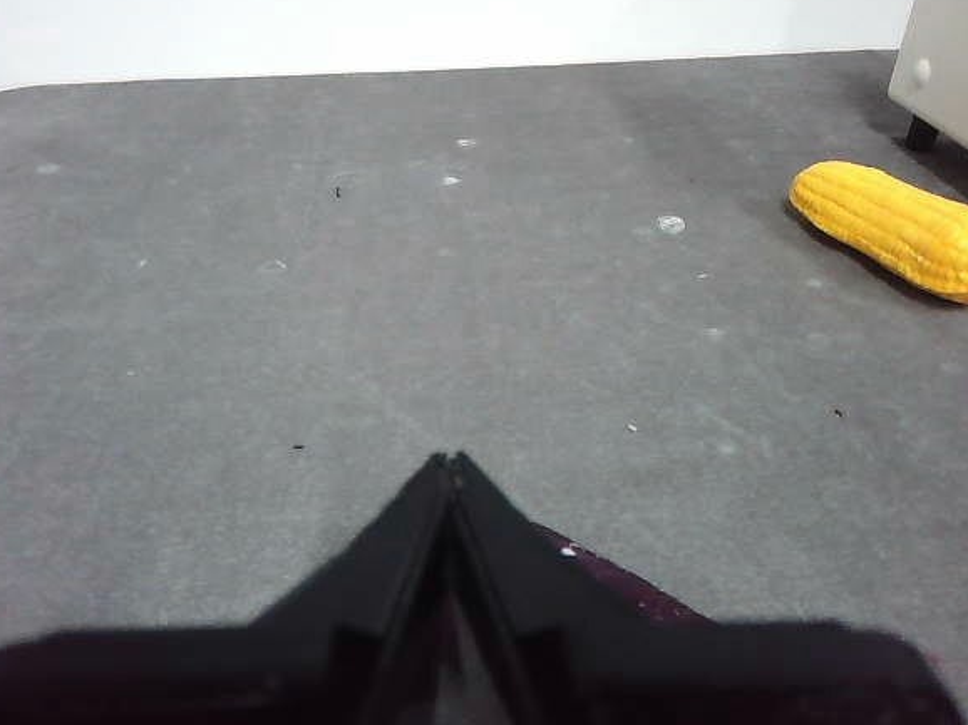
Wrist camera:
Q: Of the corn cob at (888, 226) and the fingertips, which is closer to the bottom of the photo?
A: The fingertips.
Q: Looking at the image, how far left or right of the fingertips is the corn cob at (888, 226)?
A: Right by 8.6 in.
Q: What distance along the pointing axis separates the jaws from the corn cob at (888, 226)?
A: 10.6 in.
